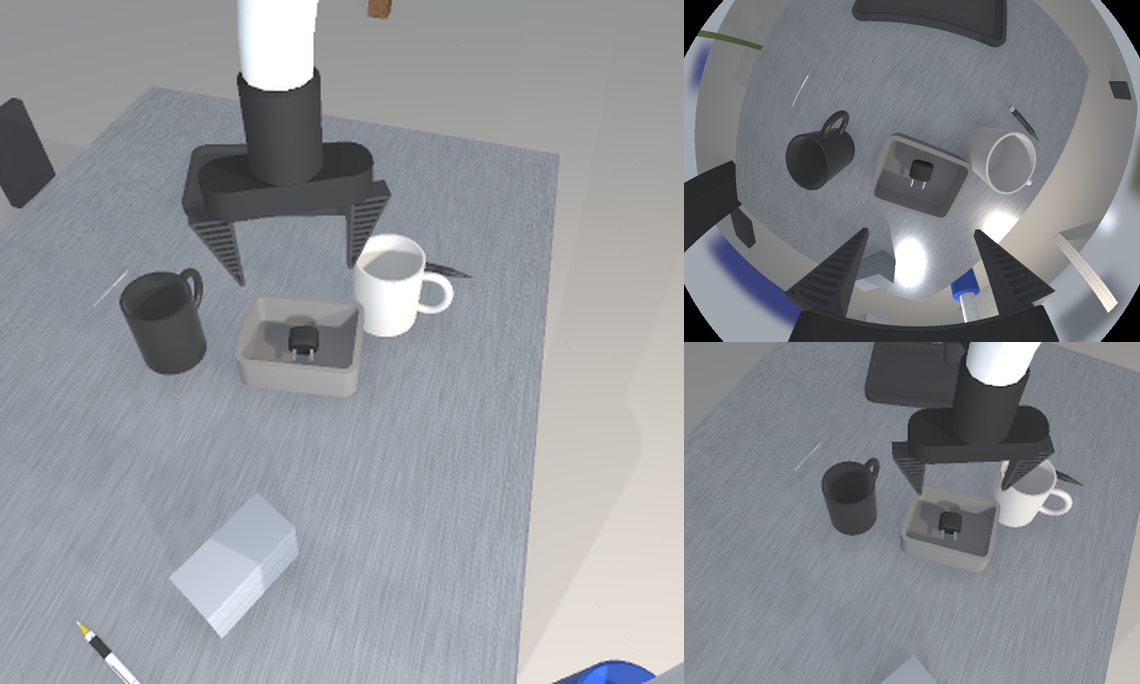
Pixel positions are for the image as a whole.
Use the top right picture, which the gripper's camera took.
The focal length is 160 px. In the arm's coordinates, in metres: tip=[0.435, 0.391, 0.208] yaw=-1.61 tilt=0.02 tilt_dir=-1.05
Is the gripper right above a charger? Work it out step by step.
Charger: at (920, 172)
Going straight down, the gripper lands at: (917, 178)
Gap right in the picture ≈ 0.003 m
Gap up in the picture ≈ 0.020 m
Picture right, in the arm's axes = (cos(yaw), sin(yaw)) = (cos(-1.61), sin(-1.61)) = (-0.039, -0.999)
Picture up, in the arm's axes = (-sin(yaw), cos(yaw)) = (0.999, -0.039)
Move = gap right × picture right + gap up × picture up = 0.003 × (-0.039, -0.999) + 0.020 × (0.999, -0.039) = (0.020, -0.004) m
New position = tip + move = (0.435, 0.391) + (0.020, -0.004) = (0.455, 0.387) m
Length of the move = √(0.020² + (-0.004)²) = 0.02040 m
Lined up (within 0.02 m)? 0.02040 ≥ 0.02, so no
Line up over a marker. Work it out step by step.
Marker: at (1022, 120)
Going straight down, the gripper lands at: (917, 178)
Gap right in the picture ≈ 0.180 m
Gap up in the picture ≈ 0.113 m
Picture right, in the arm's axes = (cos(yaw), sin(yaw)) = (cos(-1.61), sin(-1.61)) = (-0.039, -0.999)
Picture up, in the arm's axes = (-sin(yaw), cos(yaw)) = (0.999, -0.039)
Move = gap right × picture right + gap up × picture up = 0.180 × (-0.039, -0.999) + 0.113 × (0.999, -0.039) = (0.106, -0.184) m
New position = tip + move = (0.435, 0.391) + (0.106, -0.184) = (0.541, 0.207) m
Length of the move = √(0.106² + (-0.184)²) = 0.212 m
Lined up already (within 0.02 m)? 0.212 ≥ 0.02, so no
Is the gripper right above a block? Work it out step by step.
Block: at (875, 271)
Going straight down, the gripper lands at: (917, 178)
Gap right in the picture ≈ -0.075 m
Gap up in the picture ≈ -0.179 m
Picture right, in the arm's axes = (cos(yaw), sin(yaw)) = (cos(-1.61), sin(-1.61)) = (-0.039, -0.999)
Picture up, in the arm's axes = (-sin(yaw), cos(yaw)) = (0.999, -0.039)
Move = gap right × picture right + gap up × picture up = -0.075 × (-0.039, -0.999) + (-0.179) × (0.999, -0.039) = (-0.176, 0.082) m
New position = tip + move = (0.435, 0.391) + (-0.176, 0.082) = (0.259, 0.473) m
Length of the move = √((-0.176)² + 0.082²) = 0.194 m
Lined up (within 0.02 m)? 0.194 ≥ 0.02, so no
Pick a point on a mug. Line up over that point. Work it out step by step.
Mug: at (1004, 158)
Going straight down, the gripper lands at: (917, 178)
Gap right in the picture ≈ 0.143 m
Gap up in the picture ≈ 0.044 m
Picture right, in the arm's axes = (cos(yaw), sin(yaw)) = (cos(-1.61), sin(-1.61)) = (-0.039, -0.999)
Picture up, in the arm's axes = (-sin(yaw), cos(yaw)) = (0.999, -0.039)
Move = gap right × picture right + gap up × picture up = 0.143 × (-0.039, -0.999) + 0.044 × (0.999, -0.039) = (0.038, -0.145) m
New position = tip + move = (0.435, 0.391) + (0.038, -0.145) = (0.473, 0.246) m
Length of the move = √(0.038² + (-0.145)²) = 0.150 m
Lined up already (within 0.02 m)? 0.150 ≥ 0.02, so no
